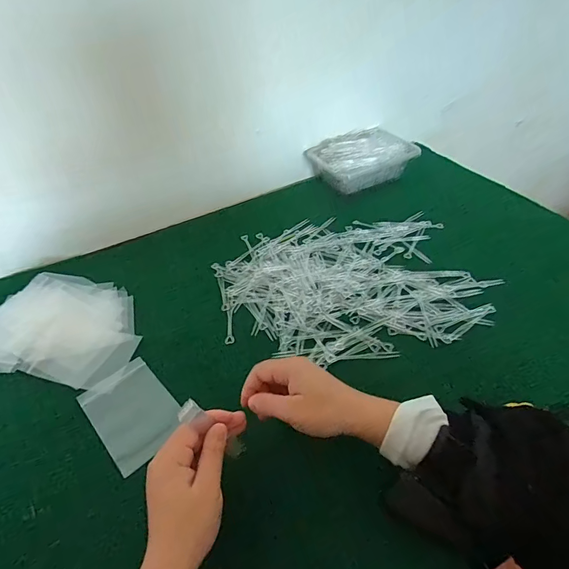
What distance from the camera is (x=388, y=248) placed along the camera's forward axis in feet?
1.943

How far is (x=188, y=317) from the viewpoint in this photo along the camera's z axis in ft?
1.711

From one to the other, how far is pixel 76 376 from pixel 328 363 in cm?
30.0

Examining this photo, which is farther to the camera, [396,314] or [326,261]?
[326,261]

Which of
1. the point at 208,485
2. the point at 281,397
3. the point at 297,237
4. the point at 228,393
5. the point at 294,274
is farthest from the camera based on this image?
the point at 297,237

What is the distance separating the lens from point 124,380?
45.8 cm

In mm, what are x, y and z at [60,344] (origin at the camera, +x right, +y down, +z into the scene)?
(-284, 76, 493)

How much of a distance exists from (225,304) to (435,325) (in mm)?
276

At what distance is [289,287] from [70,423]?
30.4 centimetres

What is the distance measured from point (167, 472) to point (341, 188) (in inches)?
21.00

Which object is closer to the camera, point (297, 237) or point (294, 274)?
point (294, 274)

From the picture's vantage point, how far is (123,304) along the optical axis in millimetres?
541

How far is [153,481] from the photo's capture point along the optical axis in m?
0.304

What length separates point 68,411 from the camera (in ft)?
1.412

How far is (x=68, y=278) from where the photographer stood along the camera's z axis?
1.850 feet

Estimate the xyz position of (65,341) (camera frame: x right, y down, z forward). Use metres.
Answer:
(-0.279, 0.073, 0.494)

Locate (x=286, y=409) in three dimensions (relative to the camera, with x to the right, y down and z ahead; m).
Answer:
(0.002, 0.113, 0.351)

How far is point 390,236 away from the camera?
61.0cm

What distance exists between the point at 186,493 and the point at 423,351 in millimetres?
300

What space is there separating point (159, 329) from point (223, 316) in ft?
0.278

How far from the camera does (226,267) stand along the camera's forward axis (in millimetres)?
591

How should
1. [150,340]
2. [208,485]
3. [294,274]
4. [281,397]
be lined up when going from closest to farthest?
[208,485], [281,397], [150,340], [294,274]

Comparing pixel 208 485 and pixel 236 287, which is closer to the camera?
pixel 208 485
